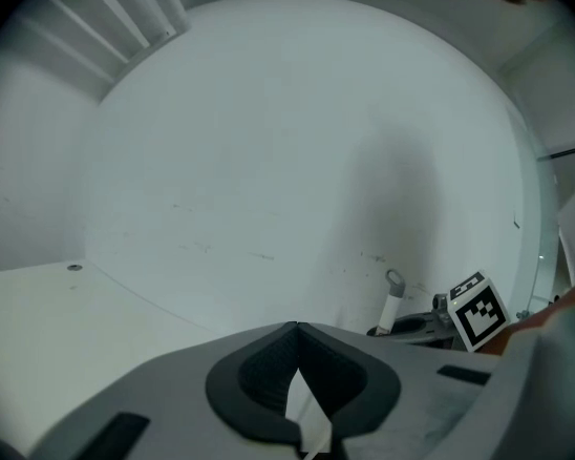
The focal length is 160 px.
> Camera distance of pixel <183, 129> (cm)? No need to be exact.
41 centimeters
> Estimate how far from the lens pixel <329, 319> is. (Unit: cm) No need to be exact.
36 centimeters
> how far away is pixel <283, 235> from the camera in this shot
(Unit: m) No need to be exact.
0.37 meters
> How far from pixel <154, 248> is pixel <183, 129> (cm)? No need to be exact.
37 centimeters
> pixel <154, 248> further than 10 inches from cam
yes
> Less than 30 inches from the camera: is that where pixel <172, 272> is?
yes
